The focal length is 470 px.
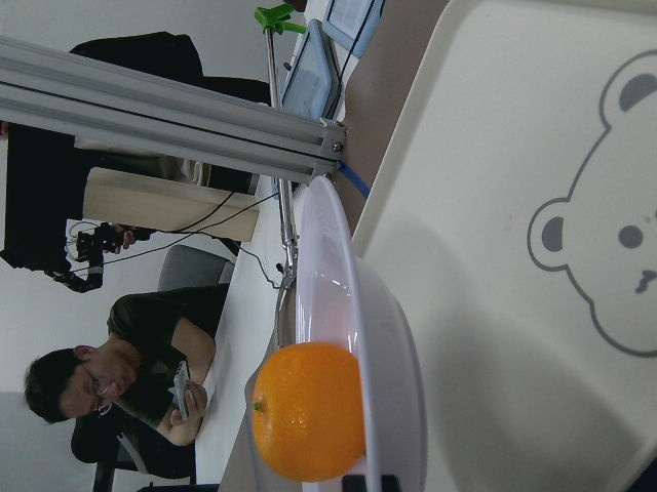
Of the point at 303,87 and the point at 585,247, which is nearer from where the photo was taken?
the point at 585,247

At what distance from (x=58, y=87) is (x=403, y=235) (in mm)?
302

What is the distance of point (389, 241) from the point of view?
37.1 centimetres

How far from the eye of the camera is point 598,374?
0.20 metres

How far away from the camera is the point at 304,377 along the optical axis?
0.20m

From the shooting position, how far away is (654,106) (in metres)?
0.19

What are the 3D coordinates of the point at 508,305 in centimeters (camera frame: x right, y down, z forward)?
(9.6, 3.3, 25.2)

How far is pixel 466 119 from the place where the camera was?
0.30 meters

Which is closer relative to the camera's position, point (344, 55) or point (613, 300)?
point (613, 300)

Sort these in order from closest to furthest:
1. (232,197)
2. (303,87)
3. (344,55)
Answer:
(344,55)
(303,87)
(232,197)

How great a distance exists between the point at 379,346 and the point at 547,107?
0.548 feet

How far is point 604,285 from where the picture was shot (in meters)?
0.20

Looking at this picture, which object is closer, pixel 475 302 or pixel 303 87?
pixel 475 302

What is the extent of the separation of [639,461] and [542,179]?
0.13m

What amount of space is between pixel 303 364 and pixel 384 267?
0.603 feet

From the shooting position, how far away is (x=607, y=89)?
0.21 metres

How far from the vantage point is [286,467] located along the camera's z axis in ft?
0.62

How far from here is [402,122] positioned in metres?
0.36

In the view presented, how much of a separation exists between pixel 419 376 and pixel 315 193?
0.12 metres

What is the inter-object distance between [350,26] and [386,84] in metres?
0.31

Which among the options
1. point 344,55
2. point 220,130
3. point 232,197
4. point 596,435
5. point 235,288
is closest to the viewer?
point 596,435

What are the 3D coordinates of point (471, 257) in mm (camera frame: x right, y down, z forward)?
(85, 8, 283)

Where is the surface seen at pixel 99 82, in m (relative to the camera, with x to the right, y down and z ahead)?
(-0.190, -0.134, 0.391)
